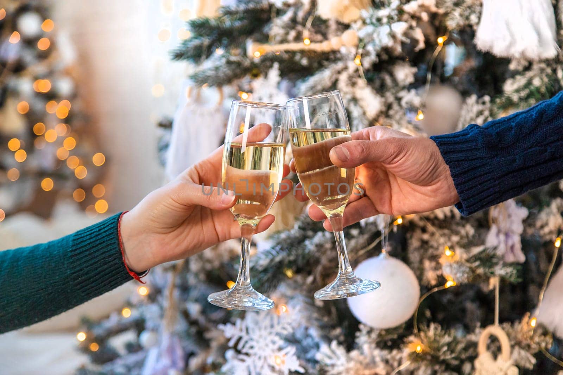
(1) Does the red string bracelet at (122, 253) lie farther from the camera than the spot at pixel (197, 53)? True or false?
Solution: False.
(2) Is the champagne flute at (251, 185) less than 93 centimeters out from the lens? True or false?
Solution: True.
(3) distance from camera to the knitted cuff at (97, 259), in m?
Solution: About 0.746 meters.
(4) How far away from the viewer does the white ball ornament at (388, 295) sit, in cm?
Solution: About 76.8 centimeters.
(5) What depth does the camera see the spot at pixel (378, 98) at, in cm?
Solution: About 81.5 centimeters.
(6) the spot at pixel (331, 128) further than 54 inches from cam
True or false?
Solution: False.
